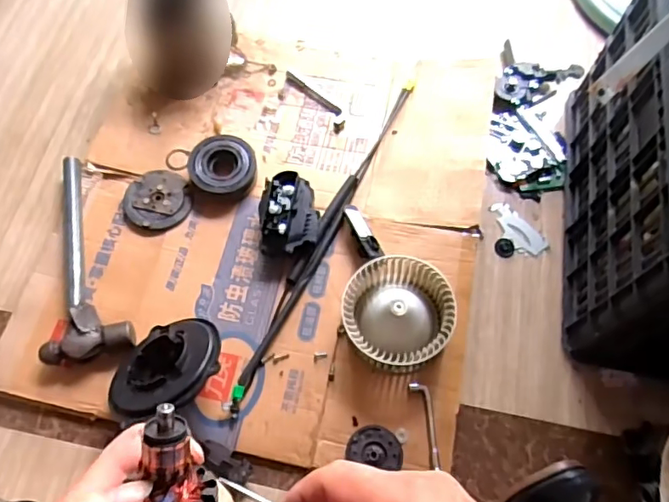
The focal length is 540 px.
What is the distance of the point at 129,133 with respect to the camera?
0.891 m

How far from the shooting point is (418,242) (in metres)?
0.790

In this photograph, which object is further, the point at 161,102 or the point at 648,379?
the point at 161,102

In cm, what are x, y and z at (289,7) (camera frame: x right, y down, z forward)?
(-8.7, -46.6, 103.5)

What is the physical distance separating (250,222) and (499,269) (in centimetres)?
37.9

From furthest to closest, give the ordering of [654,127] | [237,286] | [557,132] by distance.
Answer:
[557,132], [237,286], [654,127]

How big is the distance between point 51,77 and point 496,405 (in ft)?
3.013

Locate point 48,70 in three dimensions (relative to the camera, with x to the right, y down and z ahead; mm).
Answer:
(-517, -327, 964)

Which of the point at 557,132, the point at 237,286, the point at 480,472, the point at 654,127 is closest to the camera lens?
the point at 654,127

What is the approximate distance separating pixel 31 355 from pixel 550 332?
72.0 centimetres

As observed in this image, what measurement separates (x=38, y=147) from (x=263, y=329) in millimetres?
508

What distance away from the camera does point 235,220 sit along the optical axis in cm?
82.6

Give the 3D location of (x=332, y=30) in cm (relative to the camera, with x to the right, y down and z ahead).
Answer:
(-0.4, -41.2, 101.4)

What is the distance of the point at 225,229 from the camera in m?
0.820

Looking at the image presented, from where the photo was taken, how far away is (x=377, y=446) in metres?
0.681

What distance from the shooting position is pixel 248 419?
70.6cm

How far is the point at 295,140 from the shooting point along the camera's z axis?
88.9 cm

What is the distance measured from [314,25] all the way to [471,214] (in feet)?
1.611

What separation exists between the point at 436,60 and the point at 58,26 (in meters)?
0.718

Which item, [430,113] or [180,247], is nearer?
[180,247]

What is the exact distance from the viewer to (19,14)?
1.029m

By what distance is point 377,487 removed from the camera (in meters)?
0.235

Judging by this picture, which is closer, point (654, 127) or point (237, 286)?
point (654, 127)
